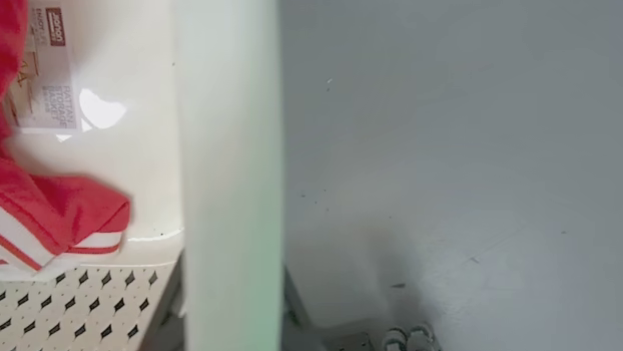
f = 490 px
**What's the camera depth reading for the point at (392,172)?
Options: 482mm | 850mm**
482mm

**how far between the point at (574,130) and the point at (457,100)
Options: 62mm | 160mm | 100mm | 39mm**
100mm

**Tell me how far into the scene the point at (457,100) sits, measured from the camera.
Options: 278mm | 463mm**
463mm

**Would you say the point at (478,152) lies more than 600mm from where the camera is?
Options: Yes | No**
No

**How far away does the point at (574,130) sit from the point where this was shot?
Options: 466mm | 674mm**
466mm

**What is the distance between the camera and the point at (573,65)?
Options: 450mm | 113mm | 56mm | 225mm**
450mm

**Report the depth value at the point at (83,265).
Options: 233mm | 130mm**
233mm

